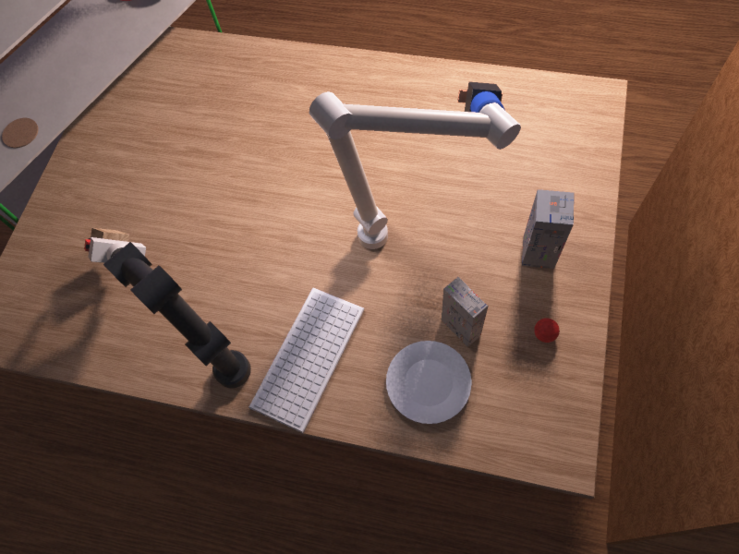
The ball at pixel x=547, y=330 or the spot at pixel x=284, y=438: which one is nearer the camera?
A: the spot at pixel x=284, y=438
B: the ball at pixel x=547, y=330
B
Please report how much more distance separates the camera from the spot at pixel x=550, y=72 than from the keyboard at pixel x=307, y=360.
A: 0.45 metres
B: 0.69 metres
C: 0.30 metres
C
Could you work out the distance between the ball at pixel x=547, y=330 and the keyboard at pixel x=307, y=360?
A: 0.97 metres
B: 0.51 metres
B
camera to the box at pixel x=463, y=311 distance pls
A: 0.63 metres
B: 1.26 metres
B
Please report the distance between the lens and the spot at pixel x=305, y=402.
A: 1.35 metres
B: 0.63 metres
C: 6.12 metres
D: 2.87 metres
A
